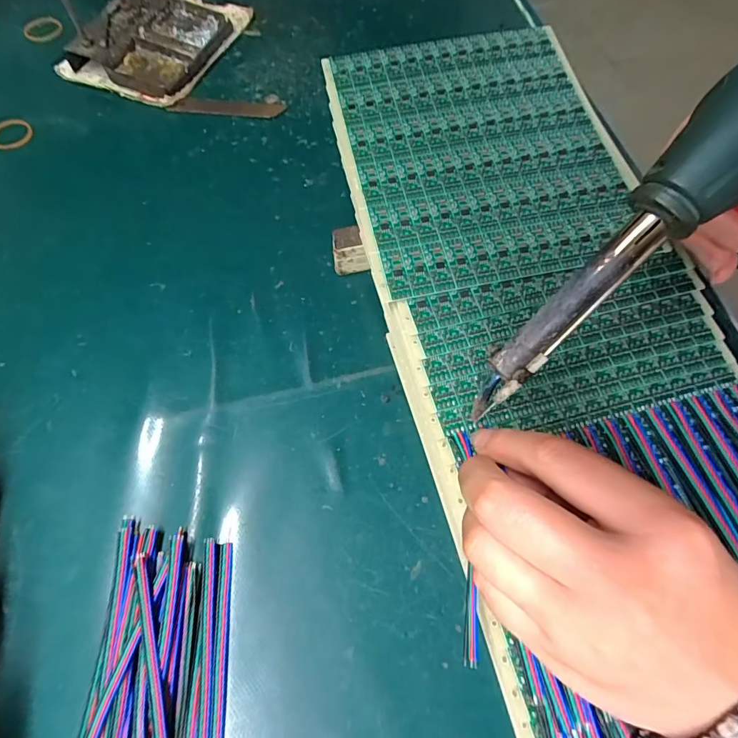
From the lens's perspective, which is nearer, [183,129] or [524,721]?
[524,721]

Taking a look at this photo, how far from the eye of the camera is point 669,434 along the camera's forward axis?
0.225 meters

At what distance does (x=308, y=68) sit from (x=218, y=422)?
1.112ft

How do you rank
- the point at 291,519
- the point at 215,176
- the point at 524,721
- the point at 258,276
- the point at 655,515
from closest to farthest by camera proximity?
the point at 655,515
the point at 524,721
the point at 291,519
the point at 258,276
the point at 215,176

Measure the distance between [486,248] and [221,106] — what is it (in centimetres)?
27.6

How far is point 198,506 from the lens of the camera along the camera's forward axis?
235 millimetres

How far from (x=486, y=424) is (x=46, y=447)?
24.6 cm

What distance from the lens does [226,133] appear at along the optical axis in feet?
1.177

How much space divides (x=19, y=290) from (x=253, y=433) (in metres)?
0.199

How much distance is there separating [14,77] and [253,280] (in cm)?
36.0

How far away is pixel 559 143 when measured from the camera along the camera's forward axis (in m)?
0.280

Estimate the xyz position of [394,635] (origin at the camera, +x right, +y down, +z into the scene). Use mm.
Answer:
(12, 128, 213)

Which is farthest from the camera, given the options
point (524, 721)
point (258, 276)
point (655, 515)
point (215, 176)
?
point (215, 176)

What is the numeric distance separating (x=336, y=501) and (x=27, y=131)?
391 millimetres

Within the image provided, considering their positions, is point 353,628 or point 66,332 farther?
point 66,332

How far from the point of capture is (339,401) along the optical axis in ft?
0.862

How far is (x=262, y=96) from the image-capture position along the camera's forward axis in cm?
37.9

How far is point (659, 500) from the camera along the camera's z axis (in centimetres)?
14.3

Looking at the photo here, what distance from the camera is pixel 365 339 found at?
0.280 metres

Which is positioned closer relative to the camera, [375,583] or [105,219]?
[375,583]

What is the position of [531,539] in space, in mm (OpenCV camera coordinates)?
(53, 55, 146)

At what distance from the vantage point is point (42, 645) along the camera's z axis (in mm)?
210

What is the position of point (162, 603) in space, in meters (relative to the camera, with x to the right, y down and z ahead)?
(-0.099, 0.112, 0.209)
